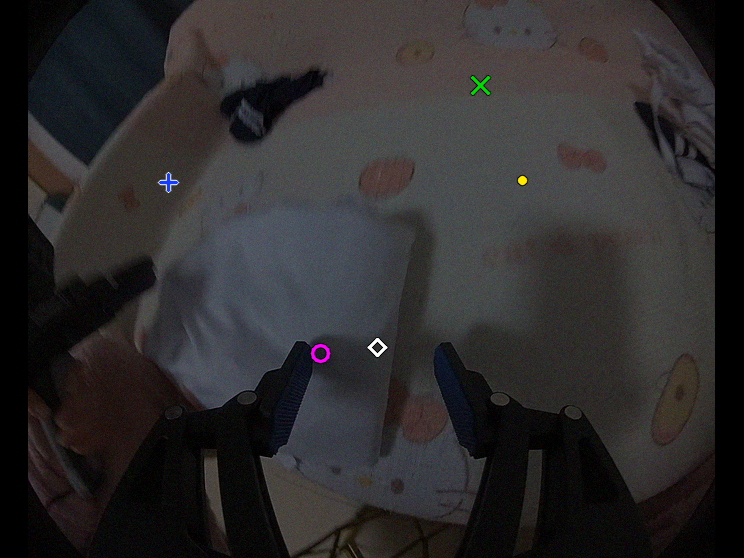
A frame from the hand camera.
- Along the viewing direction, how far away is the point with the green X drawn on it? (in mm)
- about 188 mm
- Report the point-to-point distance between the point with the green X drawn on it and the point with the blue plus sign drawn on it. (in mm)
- about 507 mm
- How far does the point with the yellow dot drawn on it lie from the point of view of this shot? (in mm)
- about 154 mm
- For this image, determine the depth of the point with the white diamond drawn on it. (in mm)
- about 131 mm
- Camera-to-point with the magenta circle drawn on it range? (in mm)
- about 133 mm
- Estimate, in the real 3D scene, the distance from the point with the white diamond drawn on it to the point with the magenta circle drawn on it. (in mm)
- about 30 mm
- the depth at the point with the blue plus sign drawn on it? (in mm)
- about 352 mm
